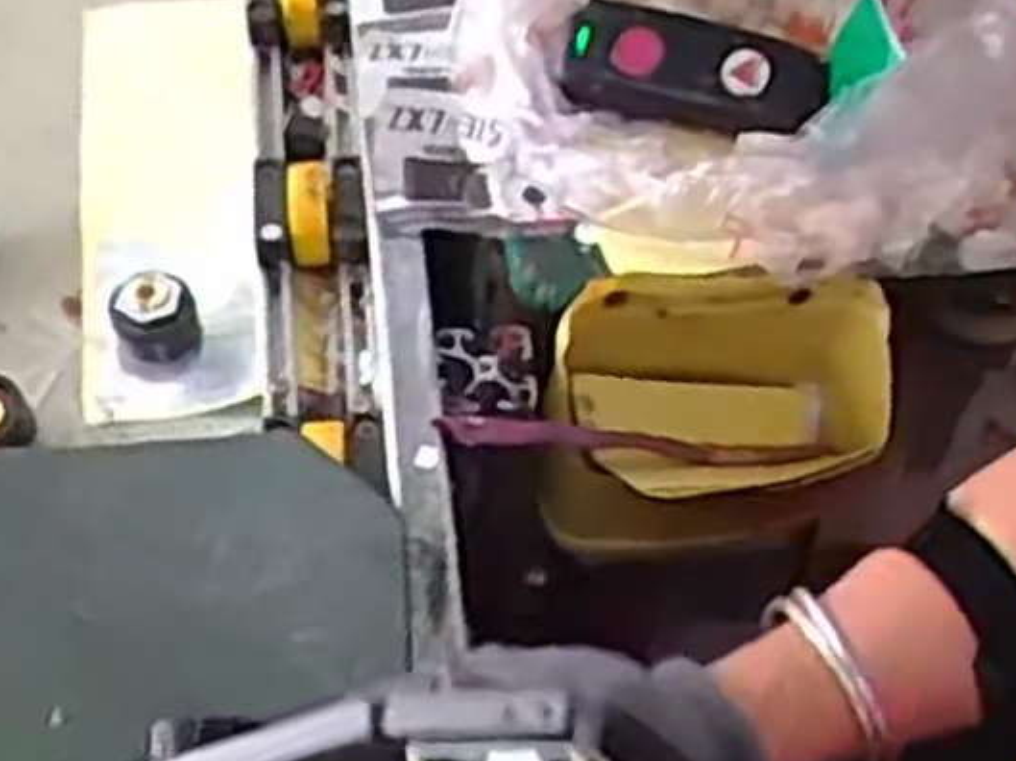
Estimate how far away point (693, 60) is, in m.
0.67
